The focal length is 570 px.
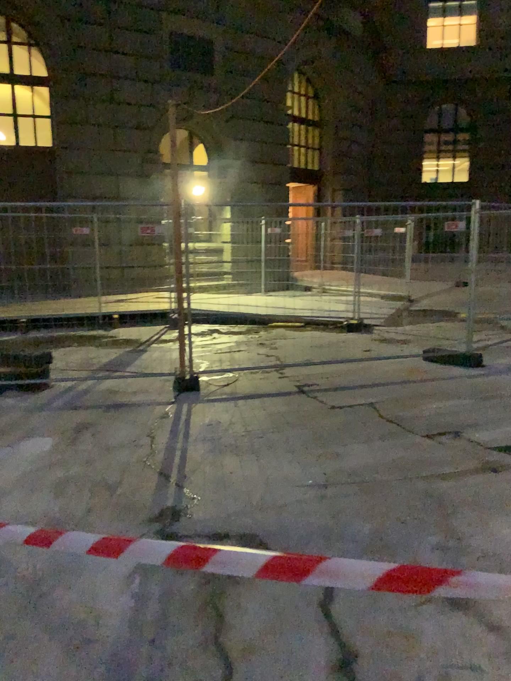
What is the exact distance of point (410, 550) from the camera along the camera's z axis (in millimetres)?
2846

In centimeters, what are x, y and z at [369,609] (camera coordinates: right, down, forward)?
(48, 116, 237)

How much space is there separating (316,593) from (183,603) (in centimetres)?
58

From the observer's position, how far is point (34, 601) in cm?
245

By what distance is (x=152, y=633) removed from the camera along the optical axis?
7.32 ft

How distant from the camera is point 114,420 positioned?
497cm

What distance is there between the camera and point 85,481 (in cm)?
372

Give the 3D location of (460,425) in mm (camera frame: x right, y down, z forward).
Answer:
(1735, 780, 4766)

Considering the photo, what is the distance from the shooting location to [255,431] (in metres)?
4.72

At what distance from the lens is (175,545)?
42.2 inches

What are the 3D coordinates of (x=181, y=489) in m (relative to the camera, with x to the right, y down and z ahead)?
(-0.46, 0.99, 3.57)

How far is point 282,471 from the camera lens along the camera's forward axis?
12.7ft

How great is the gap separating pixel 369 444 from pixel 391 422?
0.64m

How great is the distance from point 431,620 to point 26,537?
68.3 inches

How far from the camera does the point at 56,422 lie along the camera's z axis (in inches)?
193

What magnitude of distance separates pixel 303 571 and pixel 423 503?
105 inches

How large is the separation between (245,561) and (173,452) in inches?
130
